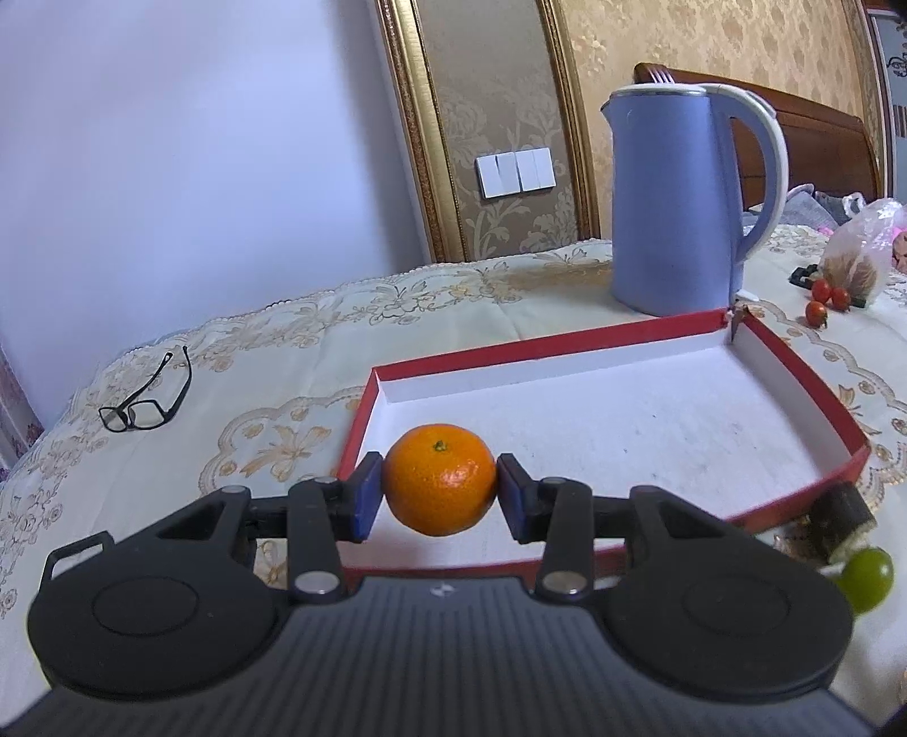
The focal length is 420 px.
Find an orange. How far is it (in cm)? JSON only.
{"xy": [439, 469], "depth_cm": 12.9}
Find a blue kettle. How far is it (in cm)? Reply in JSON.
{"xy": [681, 246], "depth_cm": 34.2}
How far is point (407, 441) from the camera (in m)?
0.142
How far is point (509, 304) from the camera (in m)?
0.469
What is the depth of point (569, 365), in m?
0.324
